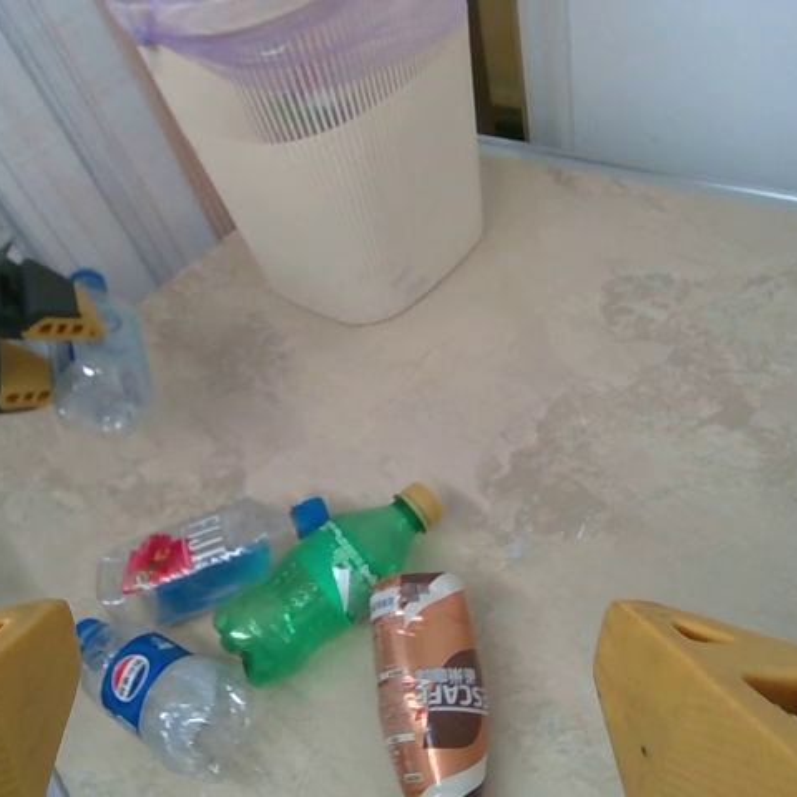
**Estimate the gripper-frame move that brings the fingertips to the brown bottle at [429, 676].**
The gripper-frame move from the fingertips to the brown bottle at [429, 676] is 4.8 cm to the right, 20.8 cm down and 16.7 cm forward.

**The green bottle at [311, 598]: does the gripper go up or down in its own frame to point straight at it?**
In the gripper's own frame, pointing straight at the green bottle at [311, 598] requires the gripper to move down.

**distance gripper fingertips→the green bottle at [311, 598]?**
The green bottle at [311, 598] sits 31.3 cm from the gripper's fingertips.

